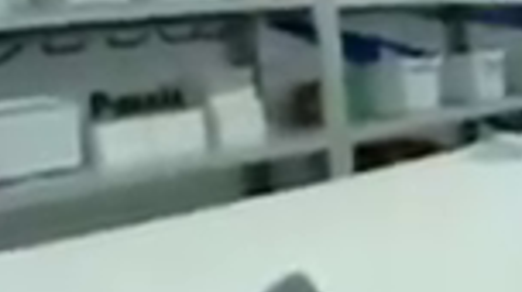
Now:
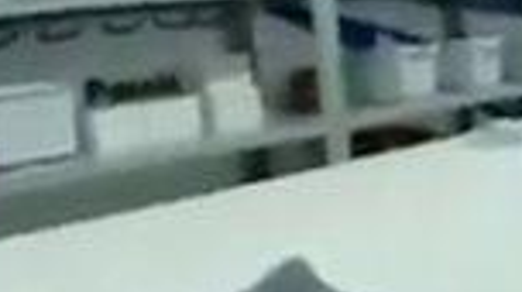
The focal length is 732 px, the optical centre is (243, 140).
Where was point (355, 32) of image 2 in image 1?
[358, 46]
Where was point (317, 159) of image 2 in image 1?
[320, 173]
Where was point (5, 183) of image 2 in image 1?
[9, 197]
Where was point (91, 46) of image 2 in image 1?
[95, 59]
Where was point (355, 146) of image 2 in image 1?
[358, 159]
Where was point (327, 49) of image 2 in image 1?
[331, 63]
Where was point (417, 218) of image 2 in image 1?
[419, 232]
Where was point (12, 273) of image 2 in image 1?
[15, 286]
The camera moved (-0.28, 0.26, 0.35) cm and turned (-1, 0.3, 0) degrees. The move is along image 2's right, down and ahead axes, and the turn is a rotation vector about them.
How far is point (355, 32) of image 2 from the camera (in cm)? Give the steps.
In image 1: (358, 46)
Lens distortion: small
Corrected for the turn = (358, 46) rotated by (1, -0.3, 0) degrees = (354, 33)
Parallax in x = 354 - 355 = -1 px, too small to triangulate
Depth ≈ 385.9 cm
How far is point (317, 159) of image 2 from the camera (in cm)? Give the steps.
In image 1: (320, 173)
Lens distortion: small
Corrected for the turn = (320, 173) rotated by (1, -0.3, 0) degrees = (316, 160)
Parallax in x = 316 - 317 = -1 px, too small to triangulate
Depth ≈ 357.6 cm
